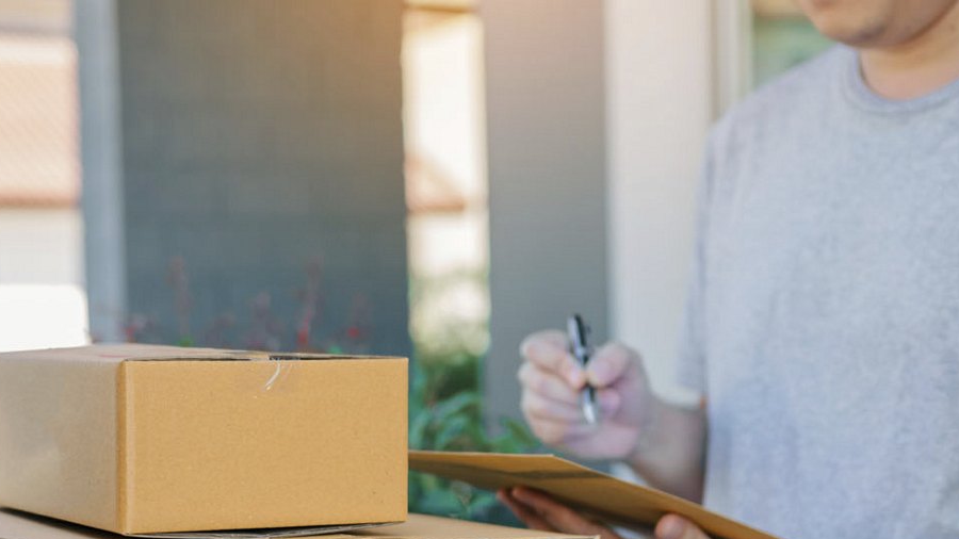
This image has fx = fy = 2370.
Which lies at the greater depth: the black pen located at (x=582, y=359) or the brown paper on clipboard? the black pen
